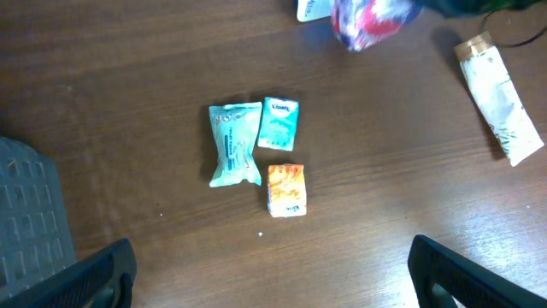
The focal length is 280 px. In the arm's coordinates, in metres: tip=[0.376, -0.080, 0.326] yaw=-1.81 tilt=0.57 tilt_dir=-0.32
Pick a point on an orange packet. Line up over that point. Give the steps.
Orange packet: pixel (285, 174)
Going straight down, the gripper lands at: (261, 200)
Error right in the image ~ 0.035 m
Error up in the image ~ 0.039 m
Image right, in the arm's axes = (cos(yaw), sin(yaw)) = (cos(-1.81), sin(-1.81)) = (-0.237, -0.972)
Image up, in the arm's axes = (-sin(yaw), cos(yaw)) = (0.972, -0.237)
Move = error right * image right + error up * image up = 0.035 * (-0.237, -0.972) + 0.039 * (0.972, -0.237) = (0.030, -0.043) m
New position = tip + move = (0.376, -0.080) + (0.030, -0.043) = (0.406, -0.123) m
Distance to move = sqrt(0.030**2 + (-0.043)**2) = 0.052 m
Already lined up (within 0.02 m)? 0.052 >= 0.02, so no
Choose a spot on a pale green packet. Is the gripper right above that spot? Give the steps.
Pale green packet: pixel (234, 118)
Going straight down, the gripper lands at: (261, 200)
Error right in the image ~ -0.041 m
Error up in the image ~ 0.118 m
Image right, in the arm's axes = (cos(yaw), sin(yaw)) = (cos(-1.81), sin(-1.81)) = (-0.237, -0.972)
Image up, in the arm's axes = (-sin(yaw), cos(yaw)) = (0.972, -0.237)
Move = error right * image right + error up * image up = -0.041 * (-0.237, -0.972) + 0.118 * (0.972, -0.237) = (0.124, 0.012) m
New position = tip + move = (0.376, -0.080) + (0.124, 0.012) = (0.500, -0.068) m
Distance to move = sqrt(0.124**2 + 0.012**2) = 0.125 m
Lined up (within 0.02 m)? 0.125 >= 0.02, so no
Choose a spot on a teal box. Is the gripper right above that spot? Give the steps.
Teal box: pixel (279, 115)
Going straight down, the gripper lands at: (261, 200)
Error right in the image ~ 0.025 m
Error up in the image ~ 0.126 m
Image right, in the arm's axes = (cos(yaw), sin(yaw)) = (cos(-1.81), sin(-1.81)) = (-0.237, -0.972)
Image up, in the arm's axes = (-sin(yaw), cos(yaw)) = (0.972, -0.237)
Move = error right * image right + error up * image up = 0.025 * (-0.237, -0.972) + 0.126 * (0.972, -0.237) = (0.117, -0.054) m
New position = tip + move = (0.376, -0.080) + (0.117, -0.054) = (0.493, -0.134) m
Distance to move = sqrt(0.117**2 + (-0.054)**2) = 0.129 m
Lined up (within 0.02 m)? 0.129 >= 0.02, so no
